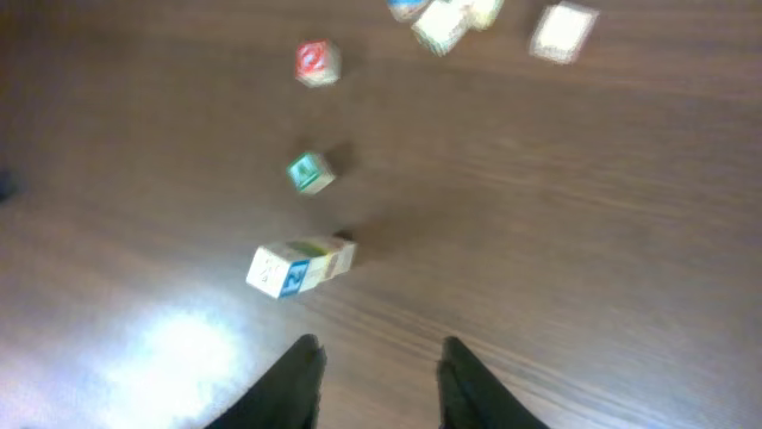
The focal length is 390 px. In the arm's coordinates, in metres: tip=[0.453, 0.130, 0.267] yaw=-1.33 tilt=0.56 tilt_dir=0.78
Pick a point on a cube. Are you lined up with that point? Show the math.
Cube: at (318, 57)
Spot straight below the gripper: (468, 263)
Gap right in the image ~ -0.140 m
Gap up in the image ~ 0.198 m
Image right, in the arm's axes = (cos(yaw), sin(yaw)) = (cos(-1.33), sin(-1.33)) = (0.238, -0.971)
Image up, in the arm's axes = (-sin(yaw), cos(yaw)) = (0.971, 0.238)
Move = gap right * image right + gap up * image up = -0.140 * (0.238, -0.971) + 0.198 * (0.971, 0.238) = (0.159, 0.183) m
Goal = tip + move = (0.453, 0.130) + (0.159, 0.183) = (0.612, 0.313) m
Distance to move = sqrt(0.159**2 + 0.183**2) = 0.242 m
Lined up (within 0.02 m)? 0.242 >= 0.02, so no
